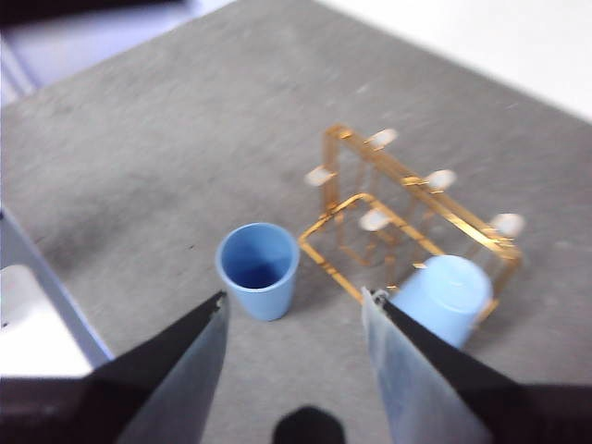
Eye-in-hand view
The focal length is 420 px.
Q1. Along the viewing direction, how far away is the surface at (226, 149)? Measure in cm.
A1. ~66.5 centimeters

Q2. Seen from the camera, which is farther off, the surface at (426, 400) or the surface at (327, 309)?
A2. the surface at (327, 309)

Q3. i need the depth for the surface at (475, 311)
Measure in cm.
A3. ~35.0 centimeters

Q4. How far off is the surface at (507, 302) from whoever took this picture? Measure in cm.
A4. ~50.6 centimeters

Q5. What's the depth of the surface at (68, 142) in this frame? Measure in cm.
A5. ~67.5 centimeters

